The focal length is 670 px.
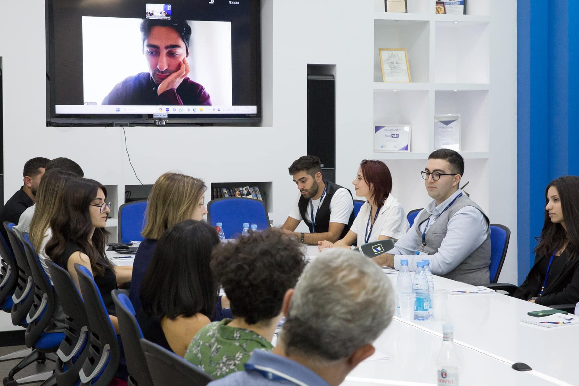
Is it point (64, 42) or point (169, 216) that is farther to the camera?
point (64, 42)

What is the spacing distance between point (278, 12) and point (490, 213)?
2814 millimetres

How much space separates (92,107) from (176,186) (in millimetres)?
2881

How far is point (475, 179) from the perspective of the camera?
678 centimetres

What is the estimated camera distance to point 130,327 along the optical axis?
6.17ft

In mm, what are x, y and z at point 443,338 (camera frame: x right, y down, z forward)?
(463, 436, 2024)

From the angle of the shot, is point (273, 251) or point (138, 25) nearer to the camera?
point (273, 251)

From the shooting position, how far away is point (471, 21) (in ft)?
21.4

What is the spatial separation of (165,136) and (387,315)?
4750 mm

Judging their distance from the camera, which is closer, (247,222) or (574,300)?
(574,300)

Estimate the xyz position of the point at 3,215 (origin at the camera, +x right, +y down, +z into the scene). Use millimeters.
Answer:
(-2017, 157, 4755)

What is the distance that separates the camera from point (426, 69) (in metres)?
6.43

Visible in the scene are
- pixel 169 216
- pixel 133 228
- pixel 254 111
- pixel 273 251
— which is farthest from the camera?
pixel 254 111

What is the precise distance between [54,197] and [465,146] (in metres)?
4.69

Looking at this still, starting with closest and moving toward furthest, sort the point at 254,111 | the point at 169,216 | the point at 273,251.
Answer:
the point at 273,251 < the point at 169,216 < the point at 254,111

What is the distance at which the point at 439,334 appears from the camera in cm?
264

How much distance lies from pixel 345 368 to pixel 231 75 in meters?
5.17

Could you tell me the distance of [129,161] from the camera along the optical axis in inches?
223

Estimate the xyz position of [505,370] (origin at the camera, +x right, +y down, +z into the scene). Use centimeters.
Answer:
(70, 57, 217)

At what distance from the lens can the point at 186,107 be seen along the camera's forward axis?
19.8 feet

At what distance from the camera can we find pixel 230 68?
20.2 ft

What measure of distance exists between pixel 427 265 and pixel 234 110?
3397mm

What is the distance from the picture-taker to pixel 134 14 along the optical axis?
5.84 m
